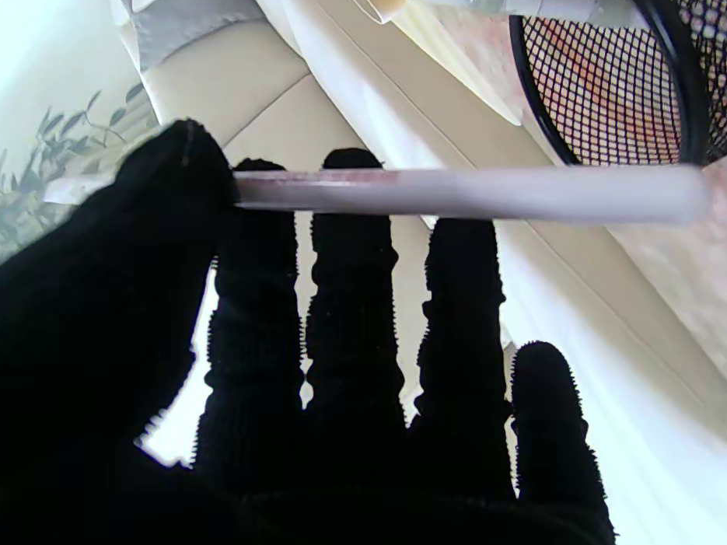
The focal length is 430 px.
Operator: which one is more distant the surface at (55, 204) or the surface at (186, 413)
Robot: The surface at (55, 204) is farther.
Operator: Estimate how far from the lens the surface at (566, 418) is.
Robot: I'd say 12.8 cm.
Operator: Estimate how far the surface at (566, 418) lies from the surface at (55, 204) in the physical scene.
Robot: It comes to 68.5 cm.
Operator: the depth at the surface at (394, 38)?
Robot: Estimated at 55.8 cm.
Operator: Length of the straight line joining the surface at (242, 41) and the surface at (31, 61)?
Robot: ~40.1 cm
Operator: How far does the camera sit from the surface at (31, 61)?
Robot: Roughly 69.2 cm.
Operator: State how much farther from the camera the surface at (242, 41) is than the surface at (536, 268).
Robot: That's about 19.5 cm.
Operator: Distance of the surface at (394, 38) relative to the surface at (186, 413)?
Robot: That's roughly 51.9 cm.
